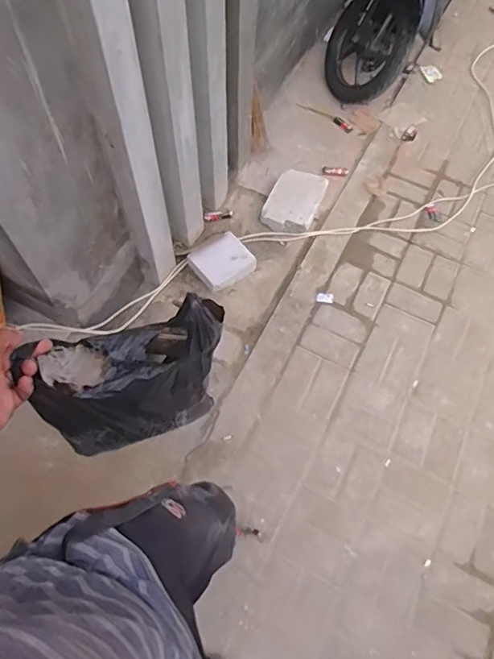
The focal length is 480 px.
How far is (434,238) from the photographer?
1.800m

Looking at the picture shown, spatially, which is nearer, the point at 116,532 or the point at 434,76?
the point at 116,532

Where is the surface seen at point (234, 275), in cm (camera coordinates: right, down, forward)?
(-4.4, -19.0, 167.3)

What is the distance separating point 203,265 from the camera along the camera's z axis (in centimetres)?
166.5

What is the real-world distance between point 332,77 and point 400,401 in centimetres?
139.4

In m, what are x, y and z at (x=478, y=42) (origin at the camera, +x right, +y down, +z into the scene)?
(1.053, -1.306, 2.173)

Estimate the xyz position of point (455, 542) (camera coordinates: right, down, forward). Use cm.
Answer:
(59.5, 60.6, 135.9)

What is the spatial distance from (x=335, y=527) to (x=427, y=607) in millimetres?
307

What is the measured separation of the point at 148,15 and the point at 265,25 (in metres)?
0.787

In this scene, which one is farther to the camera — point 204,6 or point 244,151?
point 244,151

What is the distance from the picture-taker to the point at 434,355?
5.359ft

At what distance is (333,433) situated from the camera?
151.0 centimetres

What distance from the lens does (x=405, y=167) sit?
193.2cm

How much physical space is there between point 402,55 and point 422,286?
0.888 metres

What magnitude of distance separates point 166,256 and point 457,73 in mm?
1548

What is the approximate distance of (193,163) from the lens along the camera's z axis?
4.855 ft

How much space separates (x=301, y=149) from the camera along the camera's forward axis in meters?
2.003

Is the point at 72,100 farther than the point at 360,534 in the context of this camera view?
No

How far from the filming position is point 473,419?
1535mm

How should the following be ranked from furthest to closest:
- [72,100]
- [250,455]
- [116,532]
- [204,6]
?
[250,455] > [204,6] > [72,100] > [116,532]

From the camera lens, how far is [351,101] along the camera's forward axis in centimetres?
205.2

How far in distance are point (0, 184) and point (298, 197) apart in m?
1.048

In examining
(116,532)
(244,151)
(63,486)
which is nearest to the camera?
(116,532)
